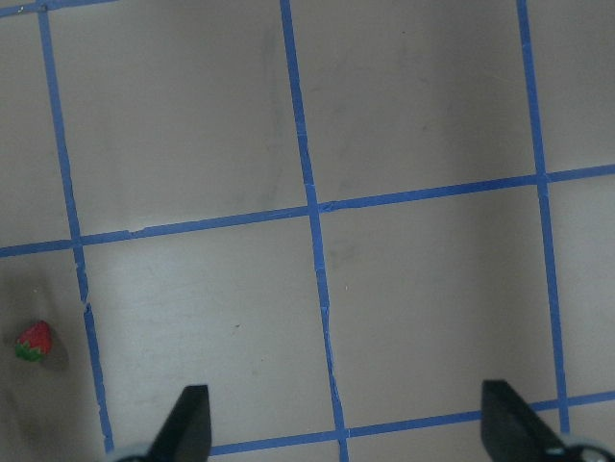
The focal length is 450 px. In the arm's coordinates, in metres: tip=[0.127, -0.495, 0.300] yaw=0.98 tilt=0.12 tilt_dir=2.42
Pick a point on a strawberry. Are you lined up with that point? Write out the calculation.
Strawberry: pixel (33, 346)
Where the gripper would land: (320, 291)
Offset right in the image ≈ -0.281 m
Offset up in the image ≈ -0.043 m
Image right, in the arm's axes = (cos(yaw), sin(yaw)) = (cos(0.98), sin(0.98)) = (0.557, 0.830)
Image up, in the arm's axes = (-sin(yaw), cos(yaw)) = (-0.830, 0.557)
Move = offset right × image right + offset up × image up = -0.281 × (0.557, 0.830) + (-0.043) × (-0.830, 0.557) = (-0.121, -0.257) m
New position = tip + move = (0.127, -0.495) + (-0.121, -0.257) = (0.006, -0.752) m
Distance to move = √((-0.121)² + (-0.257)²) = 0.284 m
Lined up (within 0.02 m)? 0.284 ≥ 0.02, so no
